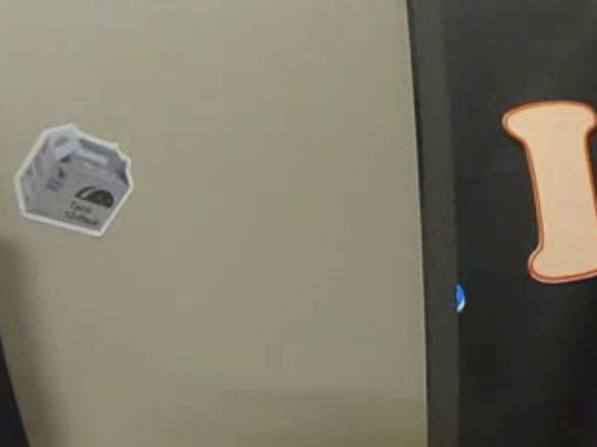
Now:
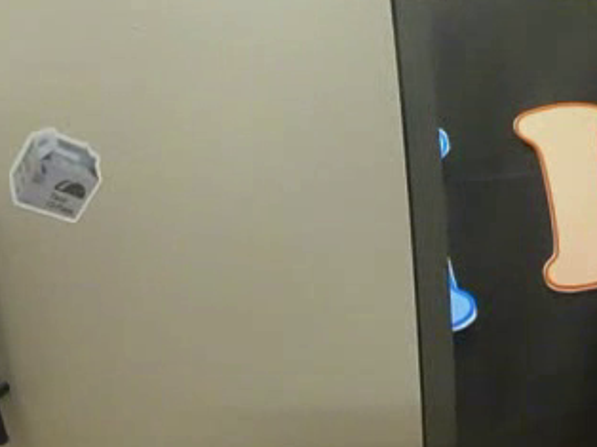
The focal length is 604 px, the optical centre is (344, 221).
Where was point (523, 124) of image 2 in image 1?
[512, 120]
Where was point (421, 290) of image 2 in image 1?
[430, 287]
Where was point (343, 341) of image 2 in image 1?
[360, 332]
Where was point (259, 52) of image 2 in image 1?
[290, 67]
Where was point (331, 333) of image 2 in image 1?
[350, 326]
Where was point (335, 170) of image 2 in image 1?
[357, 177]
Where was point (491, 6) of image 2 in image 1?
[483, 5]
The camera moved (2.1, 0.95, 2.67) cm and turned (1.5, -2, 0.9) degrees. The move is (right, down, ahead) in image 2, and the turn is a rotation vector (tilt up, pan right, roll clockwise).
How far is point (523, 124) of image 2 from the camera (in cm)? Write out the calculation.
Same point in image 1: (512, 120)
Lens distortion: too large to triangulate
Depth ≈ 87.0 cm
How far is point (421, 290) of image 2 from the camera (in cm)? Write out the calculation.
Same point in image 1: (430, 287)
Lens distortion: too large to triangulate
Depth ≈ 28.3 cm
